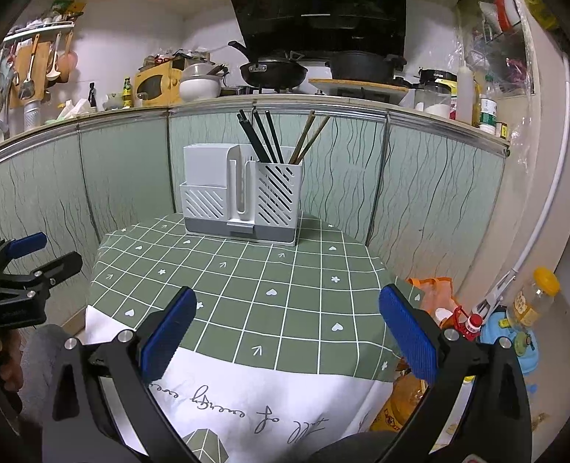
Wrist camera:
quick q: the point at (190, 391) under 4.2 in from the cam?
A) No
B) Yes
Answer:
A
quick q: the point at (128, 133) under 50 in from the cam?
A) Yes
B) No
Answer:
A
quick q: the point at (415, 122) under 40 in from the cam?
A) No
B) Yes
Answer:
B
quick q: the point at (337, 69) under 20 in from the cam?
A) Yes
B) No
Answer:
B
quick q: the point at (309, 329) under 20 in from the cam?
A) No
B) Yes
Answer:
B
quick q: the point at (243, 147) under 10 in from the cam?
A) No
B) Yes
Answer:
A
